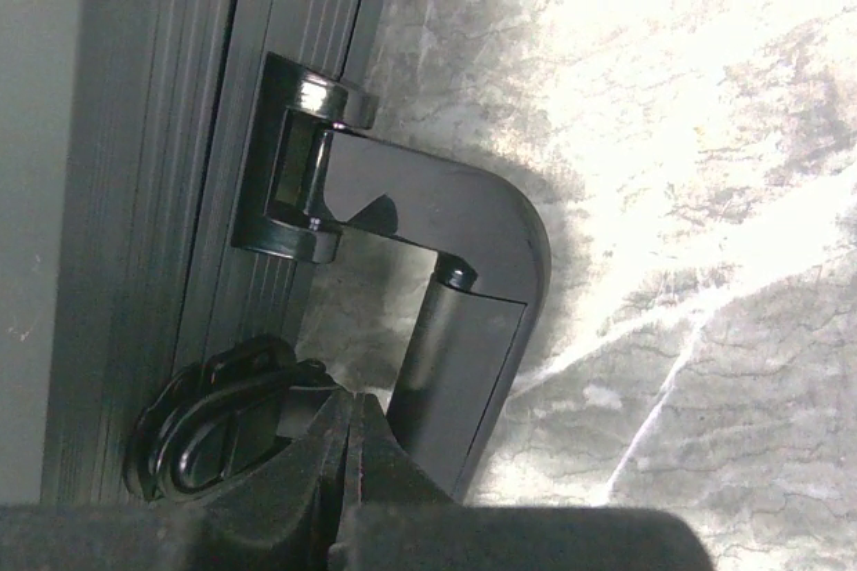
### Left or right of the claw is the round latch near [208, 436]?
Confirmed: left.

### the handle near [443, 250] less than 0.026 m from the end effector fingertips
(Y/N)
N

